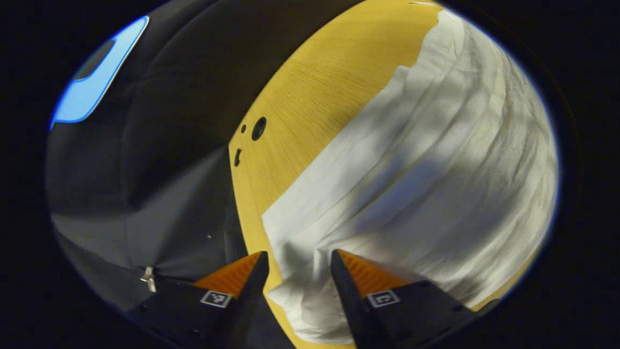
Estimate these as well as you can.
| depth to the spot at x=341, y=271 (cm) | 10 |
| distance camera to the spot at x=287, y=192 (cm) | 20 |
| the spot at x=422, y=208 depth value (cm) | 10 |
